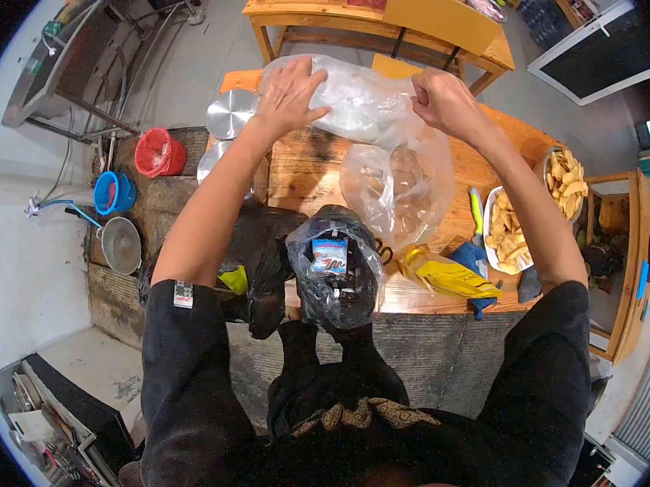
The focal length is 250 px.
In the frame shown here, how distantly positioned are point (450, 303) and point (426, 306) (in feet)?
0.227

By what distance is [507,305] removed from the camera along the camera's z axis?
0.580 metres

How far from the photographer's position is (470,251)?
1.796 feet

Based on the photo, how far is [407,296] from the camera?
553mm

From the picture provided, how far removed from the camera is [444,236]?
554mm

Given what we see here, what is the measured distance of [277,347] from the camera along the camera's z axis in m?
1.293

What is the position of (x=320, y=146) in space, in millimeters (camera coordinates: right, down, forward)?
(-12, -225, 548)

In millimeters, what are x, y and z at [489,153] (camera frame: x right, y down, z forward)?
(182, -101, 220)

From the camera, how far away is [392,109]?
1.173 ft

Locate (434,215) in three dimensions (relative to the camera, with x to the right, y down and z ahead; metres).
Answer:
(0.154, -0.041, 0.330)

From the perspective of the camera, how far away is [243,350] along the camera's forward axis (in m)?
1.309

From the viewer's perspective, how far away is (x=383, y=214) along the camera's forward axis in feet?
0.994

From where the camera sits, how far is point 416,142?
360mm
